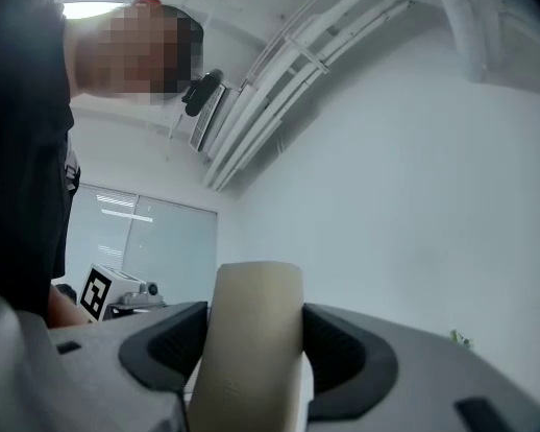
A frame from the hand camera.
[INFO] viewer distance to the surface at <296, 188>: 1.37 metres
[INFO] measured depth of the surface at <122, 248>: 1.22 metres
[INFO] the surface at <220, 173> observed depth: 1.94 metres
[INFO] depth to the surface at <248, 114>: 1.33 metres
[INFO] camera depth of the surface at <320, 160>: 1.21 metres
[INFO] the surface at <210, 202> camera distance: 2.04 metres
